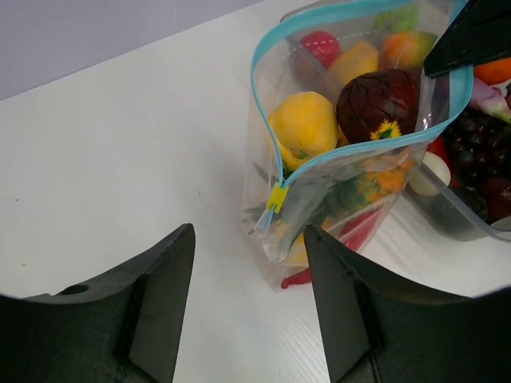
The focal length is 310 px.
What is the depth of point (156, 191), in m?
0.414
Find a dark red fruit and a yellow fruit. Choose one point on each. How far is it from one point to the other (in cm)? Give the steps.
Dark red fruit: at (377, 108), depth ≈ 22.2 cm
Yellow fruit: at (302, 123), depth ≈ 23.5 cm
Difference in the image plane ≈ 5.3 cm
Depth difference = 23.5 - 22.2 = 1.3 cm
Straight-line distance = sqrt(difference in the image plane^2 + depth difference^2) = sqrt(5.3^2 + 1.3^2) = 5.5 cm
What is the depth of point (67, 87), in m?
0.490
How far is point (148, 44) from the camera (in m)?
0.545
